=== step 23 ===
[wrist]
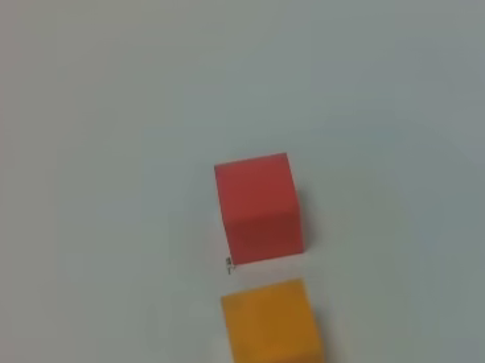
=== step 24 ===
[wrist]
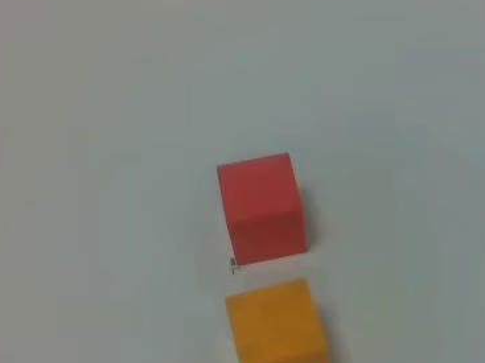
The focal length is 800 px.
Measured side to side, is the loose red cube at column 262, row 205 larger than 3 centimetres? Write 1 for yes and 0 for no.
1

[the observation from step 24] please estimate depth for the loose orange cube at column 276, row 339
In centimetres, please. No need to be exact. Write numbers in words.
Thirty-seven centimetres

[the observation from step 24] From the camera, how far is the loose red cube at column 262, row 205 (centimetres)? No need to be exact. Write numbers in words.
Forty-two centimetres

